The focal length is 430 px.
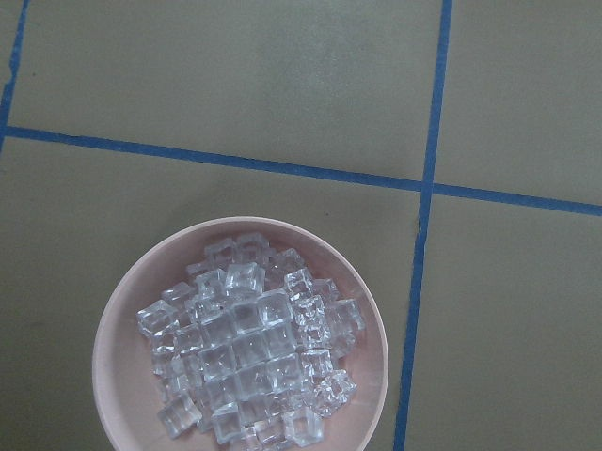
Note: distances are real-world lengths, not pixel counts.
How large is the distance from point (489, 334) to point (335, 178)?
0.665ft

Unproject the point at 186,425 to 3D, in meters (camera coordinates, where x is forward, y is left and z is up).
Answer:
(0.342, 0.091, -0.158)

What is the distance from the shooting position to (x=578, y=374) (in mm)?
399

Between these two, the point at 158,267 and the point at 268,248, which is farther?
the point at 268,248

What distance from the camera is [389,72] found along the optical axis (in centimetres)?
42.0

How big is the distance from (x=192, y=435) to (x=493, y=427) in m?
0.265

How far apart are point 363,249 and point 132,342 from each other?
0.696 feet

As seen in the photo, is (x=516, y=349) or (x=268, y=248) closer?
(x=268, y=248)

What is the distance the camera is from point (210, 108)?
0.414 metres

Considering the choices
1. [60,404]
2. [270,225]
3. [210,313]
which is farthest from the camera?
[60,404]

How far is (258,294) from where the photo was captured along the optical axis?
1.101ft

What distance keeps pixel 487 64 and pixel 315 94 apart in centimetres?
17.1

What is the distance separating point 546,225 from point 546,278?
0.162ft

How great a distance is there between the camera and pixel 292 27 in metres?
0.423

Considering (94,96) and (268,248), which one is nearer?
(268,248)

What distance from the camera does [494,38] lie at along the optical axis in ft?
1.396

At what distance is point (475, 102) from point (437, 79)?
0.043m

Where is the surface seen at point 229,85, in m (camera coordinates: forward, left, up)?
(0.416, 0.070, 0.133)

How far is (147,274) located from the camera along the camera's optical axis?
1.047 ft

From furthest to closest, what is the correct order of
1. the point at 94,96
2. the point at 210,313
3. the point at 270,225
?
1. the point at 94,96
2. the point at 210,313
3. the point at 270,225

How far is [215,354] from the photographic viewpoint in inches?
13.29

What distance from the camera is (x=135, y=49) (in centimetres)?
41.8

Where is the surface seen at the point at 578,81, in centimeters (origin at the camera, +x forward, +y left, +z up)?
(42.3, -27.0, 14.0)
